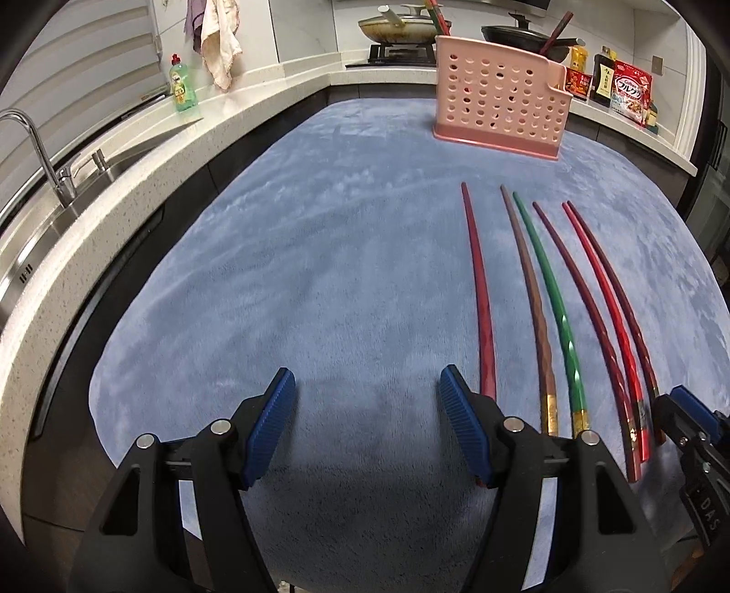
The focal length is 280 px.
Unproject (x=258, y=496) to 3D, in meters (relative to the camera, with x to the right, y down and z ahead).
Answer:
(-0.050, 0.092, 0.098)

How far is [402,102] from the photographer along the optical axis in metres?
0.457

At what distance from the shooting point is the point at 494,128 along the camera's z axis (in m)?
0.284

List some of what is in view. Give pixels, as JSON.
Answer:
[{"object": "green soap bottle", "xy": [182, 84]}]

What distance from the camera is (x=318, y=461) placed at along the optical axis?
0.110 metres

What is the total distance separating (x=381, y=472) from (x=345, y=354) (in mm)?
62

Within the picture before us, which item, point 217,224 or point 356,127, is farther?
point 356,127

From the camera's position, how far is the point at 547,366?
0.406ft

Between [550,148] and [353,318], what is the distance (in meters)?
0.360

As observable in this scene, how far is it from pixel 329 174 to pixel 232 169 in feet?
0.694

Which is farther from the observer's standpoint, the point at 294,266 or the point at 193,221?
the point at 193,221

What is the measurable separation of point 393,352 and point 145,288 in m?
0.213

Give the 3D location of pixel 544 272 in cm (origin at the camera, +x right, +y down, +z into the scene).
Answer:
(12.4, -1.7, 16.6)

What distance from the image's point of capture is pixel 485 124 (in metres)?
0.284

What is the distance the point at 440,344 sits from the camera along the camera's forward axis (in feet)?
0.468

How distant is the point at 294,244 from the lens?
7.80 inches

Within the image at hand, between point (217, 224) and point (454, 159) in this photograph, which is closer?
point (217, 224)

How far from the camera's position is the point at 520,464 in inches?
2.22
